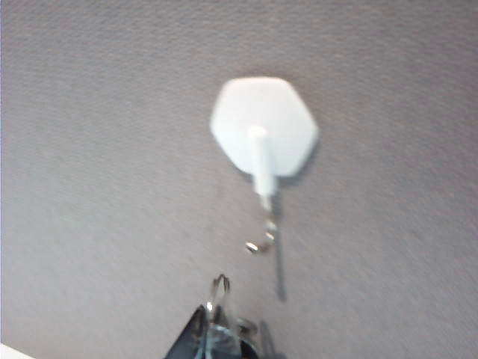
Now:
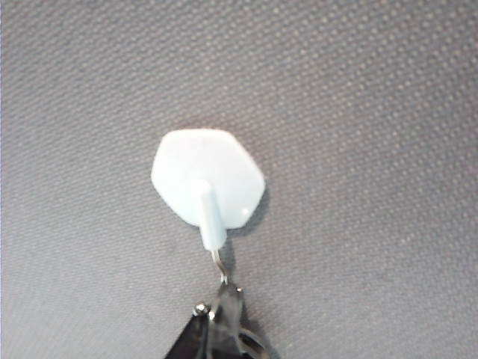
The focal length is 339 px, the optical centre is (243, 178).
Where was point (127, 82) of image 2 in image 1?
[198, 29]
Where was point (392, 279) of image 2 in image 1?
[426, 237]
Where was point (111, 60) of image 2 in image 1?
[186, 8]
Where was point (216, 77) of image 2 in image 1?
[280, 27]
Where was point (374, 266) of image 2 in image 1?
[409, 223]
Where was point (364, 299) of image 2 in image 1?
[395, 255]
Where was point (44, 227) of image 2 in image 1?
[108, 164]
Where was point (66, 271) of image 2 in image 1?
[122, 207]
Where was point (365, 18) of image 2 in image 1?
out of view
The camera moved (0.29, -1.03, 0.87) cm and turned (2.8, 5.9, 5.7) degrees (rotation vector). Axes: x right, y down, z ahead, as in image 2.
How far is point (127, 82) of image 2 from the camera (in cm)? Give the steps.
Match in image 1: (198, 29)
Lens distortion: small
With the camera's turn undone = (198, 29) rotated by (-2.8, -5.9, -5.7) degrees = (149, 52)
Disparity in y = 52 - 82 = -30 px
Pixels from centre = 52 - 178 = -126 px
Depth = (focal length * move down - pixels from centre * move ahead) / disparity = (339 * (-1.03) - (-126) * 0.87) / (-30) = (-349.17 - (-109.62)) / (-30) = -239.55 / (-30) = 8.0 cm
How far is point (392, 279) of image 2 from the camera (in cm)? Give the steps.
Match in image 1: (426, 237)
Lens distortion: small
With the camera's turn undone = (426, 237) rotated by (-2.8, -5.9, -5.7) degrees = (390, 235)
Disparity in y = 235 - 279 = -44 px
Pixels from centre = 235 - 178 = 57 px
Depth = (focal length * move down - pixels from centre * move ahead) / disparity = (339 * (-1.03) - 57 * 0.87) / (-44) = (-349.17 - 49.59) / (-44) = -398.76 / (-44) = 9.1 cm
